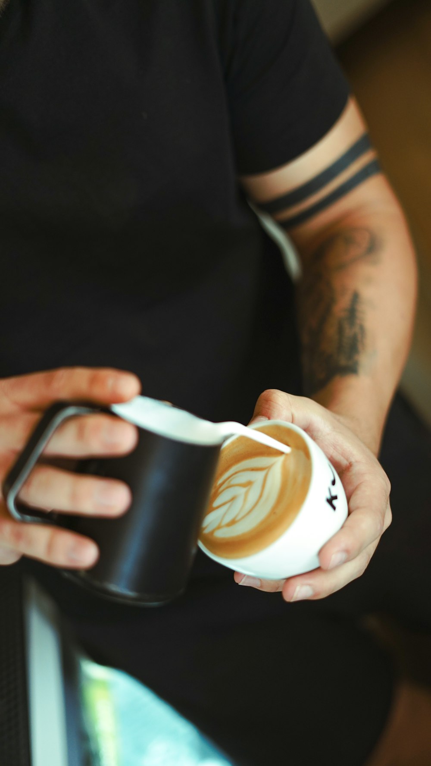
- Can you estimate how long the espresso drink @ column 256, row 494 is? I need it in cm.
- Approximately 8.7 centimeters.
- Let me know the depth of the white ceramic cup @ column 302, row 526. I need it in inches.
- The camera is 16.3 inches from the white ceramic cup @ column 302, row 526.
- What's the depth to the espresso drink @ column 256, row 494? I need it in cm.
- 44.1 centimeters.
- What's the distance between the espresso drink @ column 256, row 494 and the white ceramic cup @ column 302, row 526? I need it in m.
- ~0.039 meters
